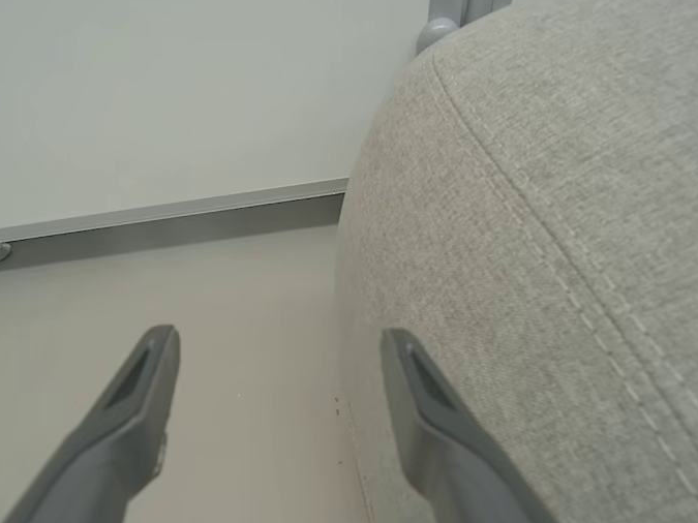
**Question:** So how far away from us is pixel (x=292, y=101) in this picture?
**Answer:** The depth is 56 centimetres.

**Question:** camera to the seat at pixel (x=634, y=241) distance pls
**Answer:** Its depth is about 14 centimetres.

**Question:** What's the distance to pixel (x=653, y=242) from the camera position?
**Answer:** Roughly 13 centimetres from the viewpoint.

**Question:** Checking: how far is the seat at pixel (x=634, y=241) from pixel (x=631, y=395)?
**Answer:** About 4 centimetres.

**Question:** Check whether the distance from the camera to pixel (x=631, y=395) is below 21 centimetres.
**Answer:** yes

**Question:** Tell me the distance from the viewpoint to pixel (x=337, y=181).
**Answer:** Looks like 64 centimetres.

